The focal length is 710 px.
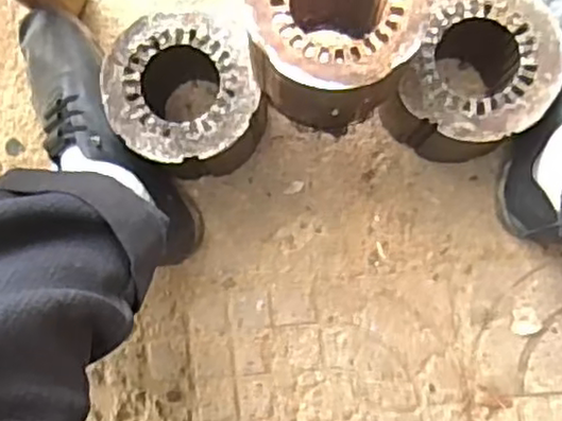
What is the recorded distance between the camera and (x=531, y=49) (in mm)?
588

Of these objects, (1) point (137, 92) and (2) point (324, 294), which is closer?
(1) point (137, 92)

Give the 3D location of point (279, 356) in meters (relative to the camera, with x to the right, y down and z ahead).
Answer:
(-0.002, 0.137, 0.673)

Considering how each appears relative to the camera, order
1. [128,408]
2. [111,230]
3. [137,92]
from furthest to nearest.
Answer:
[128,408] > [137,92] > [111,230]

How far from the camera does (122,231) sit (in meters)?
0.515

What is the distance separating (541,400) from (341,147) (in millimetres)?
291

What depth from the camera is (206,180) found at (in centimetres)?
68.8

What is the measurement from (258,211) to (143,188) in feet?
0.437

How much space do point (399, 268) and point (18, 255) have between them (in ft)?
1.199

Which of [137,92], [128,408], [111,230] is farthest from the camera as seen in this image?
[128,408]

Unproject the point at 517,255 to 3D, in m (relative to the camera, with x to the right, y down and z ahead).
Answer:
(0.216, 0.041, 0.680)

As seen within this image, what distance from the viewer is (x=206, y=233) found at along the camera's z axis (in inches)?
26.97

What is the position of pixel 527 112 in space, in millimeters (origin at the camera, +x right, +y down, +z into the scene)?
(192, -77, 581)

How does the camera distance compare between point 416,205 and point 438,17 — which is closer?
point 438,17

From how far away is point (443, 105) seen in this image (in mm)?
585

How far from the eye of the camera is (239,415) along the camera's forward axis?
26.40 inches

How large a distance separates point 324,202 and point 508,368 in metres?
0.224

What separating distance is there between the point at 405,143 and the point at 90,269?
0.335 meters

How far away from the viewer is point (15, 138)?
2.287ft

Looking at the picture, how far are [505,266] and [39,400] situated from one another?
463mm

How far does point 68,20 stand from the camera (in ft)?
2.082

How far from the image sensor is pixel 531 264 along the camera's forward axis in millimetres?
680

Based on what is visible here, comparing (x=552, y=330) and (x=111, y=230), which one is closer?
(x=111, y=230)
